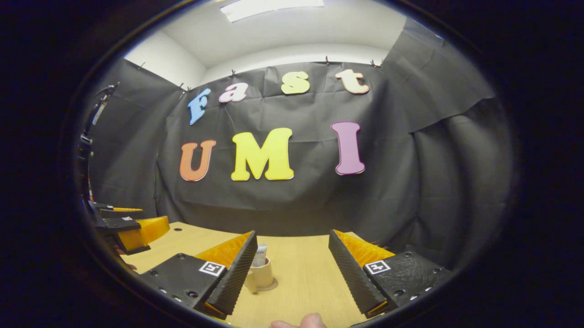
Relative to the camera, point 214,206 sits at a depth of 30 in.
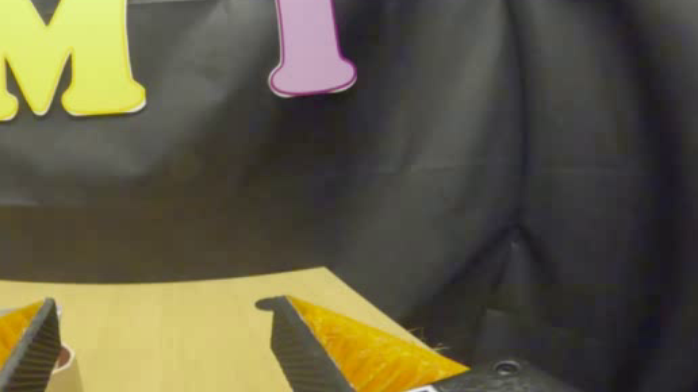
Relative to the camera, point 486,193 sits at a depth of 35 in.
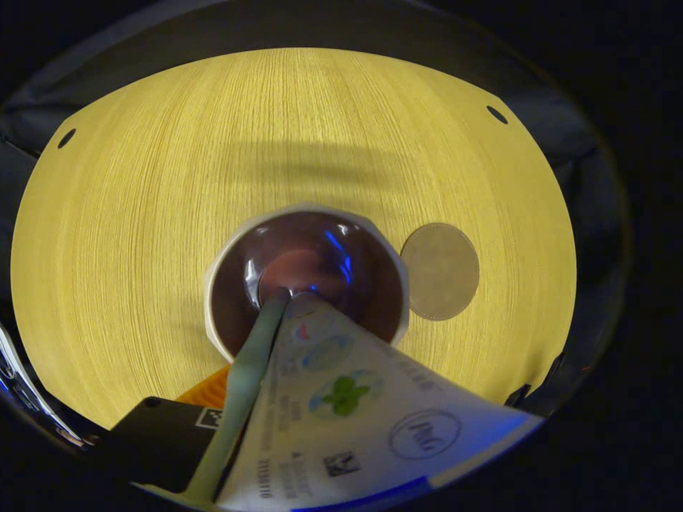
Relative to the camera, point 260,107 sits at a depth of 10 in.
